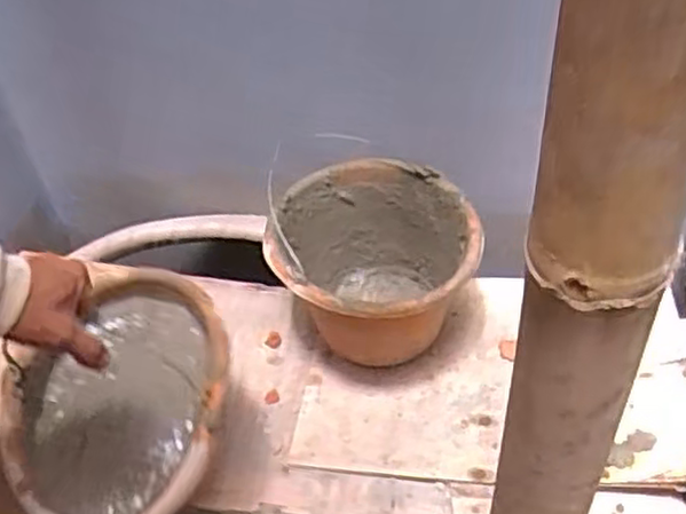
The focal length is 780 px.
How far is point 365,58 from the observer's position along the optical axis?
102.3 centimetres

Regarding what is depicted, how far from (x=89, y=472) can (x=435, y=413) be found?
1.311 ft

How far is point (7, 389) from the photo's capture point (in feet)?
2.44

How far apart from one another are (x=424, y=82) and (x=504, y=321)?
13.00 inches

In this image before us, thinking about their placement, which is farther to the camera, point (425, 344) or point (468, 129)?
point (468, 129)

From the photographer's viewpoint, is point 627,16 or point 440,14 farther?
point 440,14

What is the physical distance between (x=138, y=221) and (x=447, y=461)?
568mm

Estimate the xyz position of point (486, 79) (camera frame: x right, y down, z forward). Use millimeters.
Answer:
(189, -234, 1032)

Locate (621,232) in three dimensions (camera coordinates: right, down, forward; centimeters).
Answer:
(12.2, -1.1, 34.6)

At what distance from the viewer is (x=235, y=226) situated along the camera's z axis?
1135mm

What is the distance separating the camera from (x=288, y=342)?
100.7cm

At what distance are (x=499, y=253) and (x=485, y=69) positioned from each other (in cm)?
29.7

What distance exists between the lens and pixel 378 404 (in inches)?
37.58

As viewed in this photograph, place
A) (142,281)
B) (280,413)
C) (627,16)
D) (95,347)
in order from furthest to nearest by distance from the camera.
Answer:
(280,413) > (142,281) > (95,347) > (627,16)

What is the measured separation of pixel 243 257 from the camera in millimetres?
1125

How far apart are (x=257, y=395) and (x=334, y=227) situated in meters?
0.23

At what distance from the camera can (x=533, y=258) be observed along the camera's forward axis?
1.249 feet

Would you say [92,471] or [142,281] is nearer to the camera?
[92,471]

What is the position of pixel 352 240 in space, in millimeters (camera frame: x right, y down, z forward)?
(12, -21, 1040)

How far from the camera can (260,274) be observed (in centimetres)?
111.8

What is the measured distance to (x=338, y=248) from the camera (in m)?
1.03

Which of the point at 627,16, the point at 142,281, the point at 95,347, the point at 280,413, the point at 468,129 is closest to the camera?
the point at 627,16

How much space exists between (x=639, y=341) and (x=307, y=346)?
632 millimetres
